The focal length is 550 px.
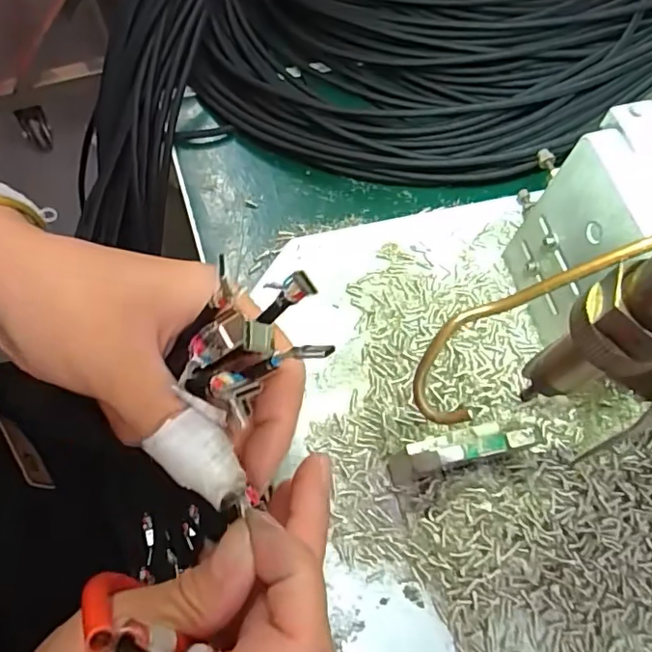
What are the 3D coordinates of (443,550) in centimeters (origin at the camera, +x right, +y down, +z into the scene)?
(4.5, 8.6, 21.1)

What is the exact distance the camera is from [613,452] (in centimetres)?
23.1

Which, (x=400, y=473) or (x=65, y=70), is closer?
(x=400, y=473)

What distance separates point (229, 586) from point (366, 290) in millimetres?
146

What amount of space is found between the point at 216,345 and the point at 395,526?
11.2cm

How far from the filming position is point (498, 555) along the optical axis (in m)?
0.210

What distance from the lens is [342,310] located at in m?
0.255

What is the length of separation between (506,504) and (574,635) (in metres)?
0.054

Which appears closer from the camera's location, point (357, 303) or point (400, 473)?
point (400, 473)

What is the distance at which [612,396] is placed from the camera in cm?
16.0

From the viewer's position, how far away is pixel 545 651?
20.5 centimetres

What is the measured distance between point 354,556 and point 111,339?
0.402ft

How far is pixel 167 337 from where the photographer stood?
0.583 ft

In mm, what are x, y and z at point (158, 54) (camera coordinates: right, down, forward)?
(-92, -150, 303)

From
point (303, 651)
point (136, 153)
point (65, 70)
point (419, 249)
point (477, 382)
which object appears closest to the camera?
point (303, 651)

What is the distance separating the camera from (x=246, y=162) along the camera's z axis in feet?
0.997

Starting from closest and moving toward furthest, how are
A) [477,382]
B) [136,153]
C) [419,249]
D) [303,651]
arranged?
[303,651]
[477,382]
[419,249]
[136,153]

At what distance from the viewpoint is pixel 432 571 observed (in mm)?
210

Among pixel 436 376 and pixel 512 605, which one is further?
pixel 436 376

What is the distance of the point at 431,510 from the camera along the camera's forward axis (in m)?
0.215

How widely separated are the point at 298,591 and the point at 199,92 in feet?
0.893

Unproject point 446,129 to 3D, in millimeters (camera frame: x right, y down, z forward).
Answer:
(75, -122, 342)

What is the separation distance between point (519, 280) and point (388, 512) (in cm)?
12.5
